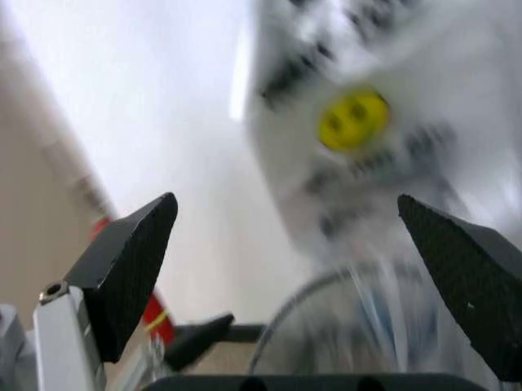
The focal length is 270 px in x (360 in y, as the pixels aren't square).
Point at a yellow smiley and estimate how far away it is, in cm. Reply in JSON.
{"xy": [356, 118], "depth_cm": 36.2}
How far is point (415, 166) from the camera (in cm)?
35.0
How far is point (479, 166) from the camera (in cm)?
30.3
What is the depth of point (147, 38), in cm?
52.7
